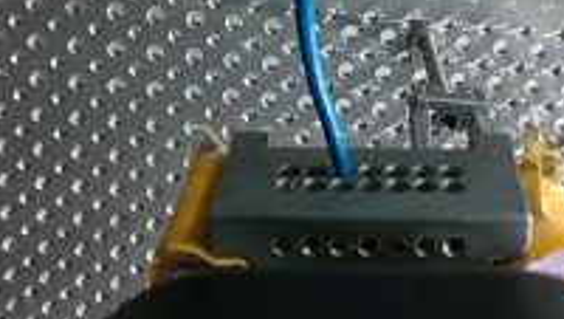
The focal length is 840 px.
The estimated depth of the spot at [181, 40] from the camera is 44.2 cm.
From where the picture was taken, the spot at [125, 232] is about 49.0 cm away.
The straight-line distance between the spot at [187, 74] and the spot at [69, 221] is 11.3 cm.
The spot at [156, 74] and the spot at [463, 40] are 16.2 cm apart.
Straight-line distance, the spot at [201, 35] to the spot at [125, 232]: 12.5 cm.
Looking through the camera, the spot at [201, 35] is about 44.0 cm away.
